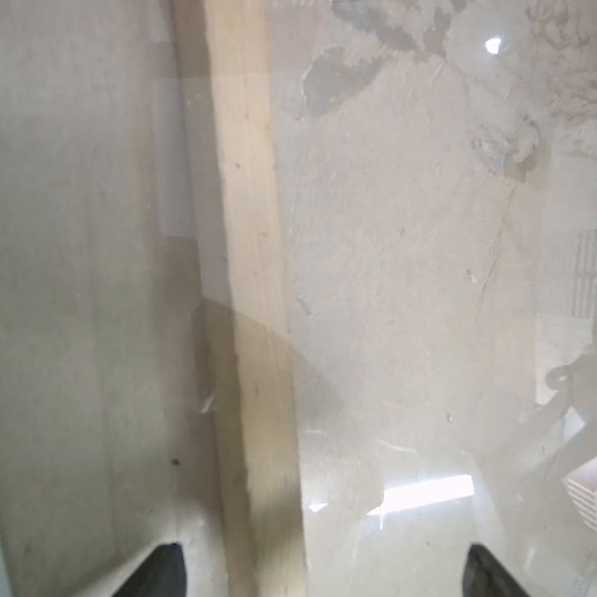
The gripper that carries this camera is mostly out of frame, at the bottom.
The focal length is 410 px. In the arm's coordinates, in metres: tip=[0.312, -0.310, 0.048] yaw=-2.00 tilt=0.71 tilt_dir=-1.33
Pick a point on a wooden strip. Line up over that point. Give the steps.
Wooden strip: pixel (219, 9)
Where the gripper would land: (279, 532)
Error right in the image ≈ -0.014 m
Error up in the image ≈ 0.121 m
Image right, in the arm's axes = (cos(yaw), sin(yaw)) = (cos(-2.00), sin(-2.00)) = (-0.416, -0.909)
Image up, in the arm's axes = (-sin(yaw), cos(yaw)) = (0.909, -0.416)
Move = error right * image right + error up * image up = -0.014 * (-0.416, -0.909) + 0.121 * (0.909, -0.416) = (0.116, -0.038) m
Goal = tip + move = (0.312, -0.310) + (0.116, -0.038) = (0.428, -0.348) m
Length of the move = sqrt(0.116^2 + (-0.038)^2) = 0.122 m
Already lined up (within 0.02 m)? 0.122 >= 0.02, so no
